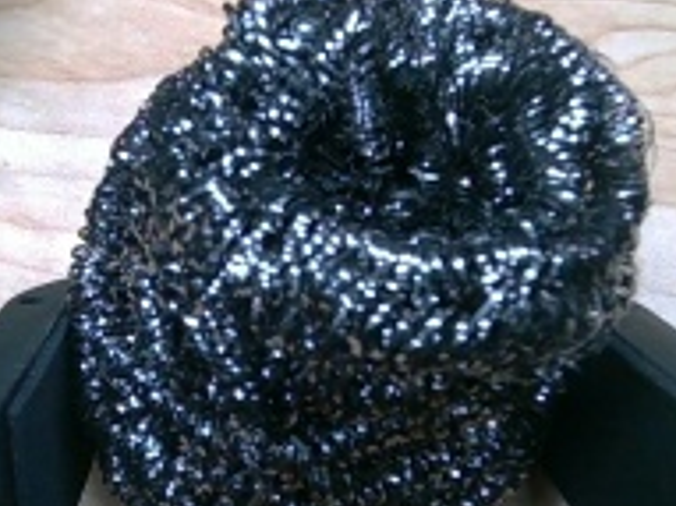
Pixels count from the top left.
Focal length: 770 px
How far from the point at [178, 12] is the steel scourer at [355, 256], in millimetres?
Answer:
104 mm
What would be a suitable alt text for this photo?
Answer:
A shiny, tangled silvery-black bundle sits between two black gripper fingers against a pale, streaky surface.
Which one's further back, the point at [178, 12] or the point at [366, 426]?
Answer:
the point at [178, 12]
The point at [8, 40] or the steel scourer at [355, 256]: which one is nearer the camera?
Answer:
the steel scourer at [355, 256]
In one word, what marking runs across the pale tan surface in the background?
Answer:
Streaks
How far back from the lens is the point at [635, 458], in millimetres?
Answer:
77 mm
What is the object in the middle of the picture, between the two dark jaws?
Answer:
It is a metal scouring pad.
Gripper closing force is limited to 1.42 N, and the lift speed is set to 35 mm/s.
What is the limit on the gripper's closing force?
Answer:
1.42 N
